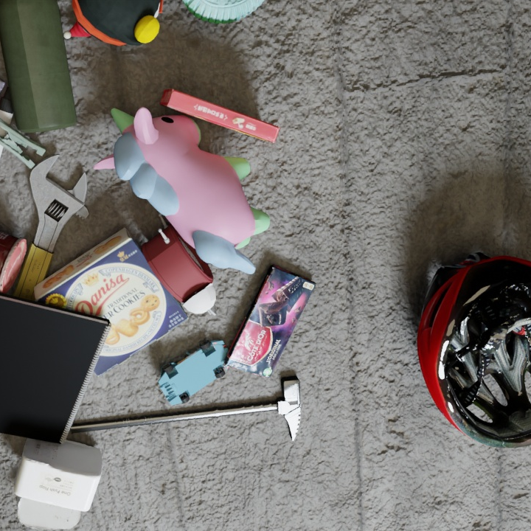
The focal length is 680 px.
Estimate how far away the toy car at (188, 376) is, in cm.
92.7
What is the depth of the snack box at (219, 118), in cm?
80.6
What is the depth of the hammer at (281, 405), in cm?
95.5
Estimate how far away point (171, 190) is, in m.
0.73
